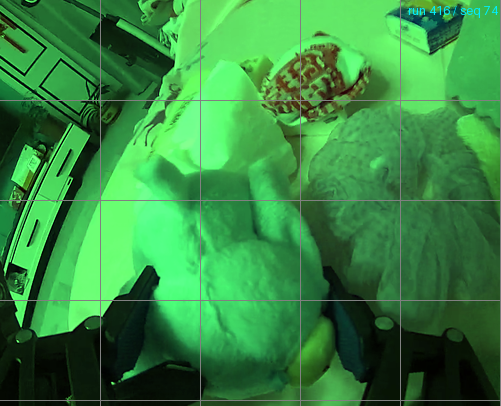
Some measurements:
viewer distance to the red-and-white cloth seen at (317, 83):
13.7 centimetres
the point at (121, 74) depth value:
171.7 centimetres
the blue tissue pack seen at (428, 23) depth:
13.2 centimetres
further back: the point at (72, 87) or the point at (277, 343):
The point at (72, 87)
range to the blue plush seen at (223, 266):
8.3 centimetres
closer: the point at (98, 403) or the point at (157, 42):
The point at (98, 403)
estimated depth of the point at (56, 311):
127.9 centimetres
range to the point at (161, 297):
8.6 centimetres
